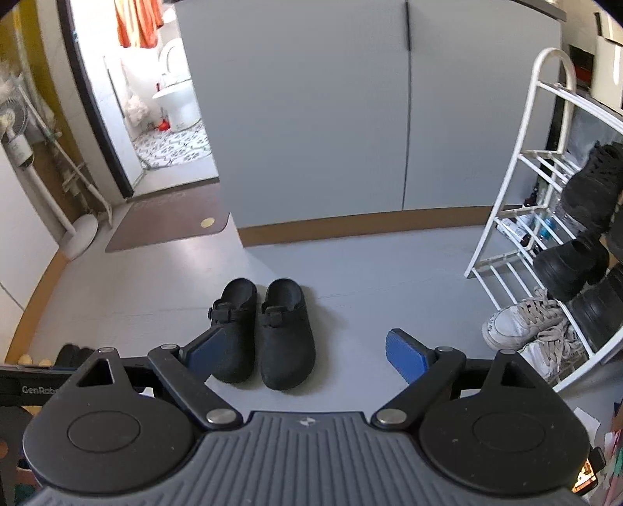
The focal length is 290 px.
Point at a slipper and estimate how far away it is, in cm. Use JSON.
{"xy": [286, 338], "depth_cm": 58.5}
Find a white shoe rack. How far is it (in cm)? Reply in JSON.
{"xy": [498, 269], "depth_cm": 70.4}
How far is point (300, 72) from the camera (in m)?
0.518
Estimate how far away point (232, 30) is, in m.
0.435
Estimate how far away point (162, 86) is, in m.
2.008
